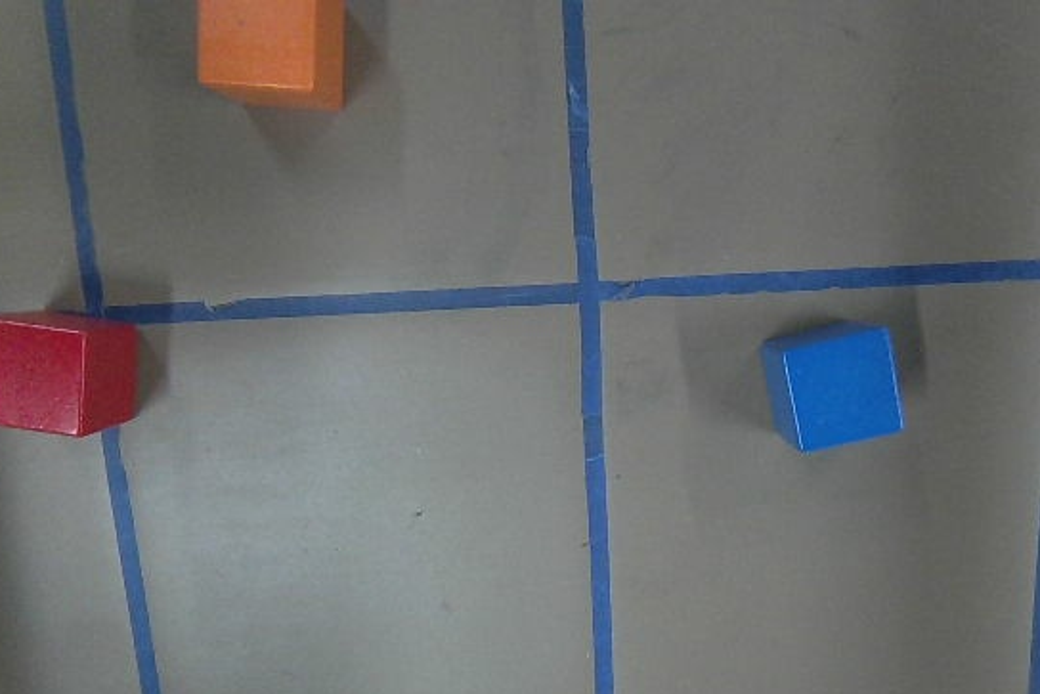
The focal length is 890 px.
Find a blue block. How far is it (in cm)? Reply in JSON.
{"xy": [832, 377], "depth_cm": 40.3}
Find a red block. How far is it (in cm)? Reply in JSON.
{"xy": [58, 373], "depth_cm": 40.0}
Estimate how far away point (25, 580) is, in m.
0.470
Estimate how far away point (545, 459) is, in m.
0.461
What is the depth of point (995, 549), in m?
0.474
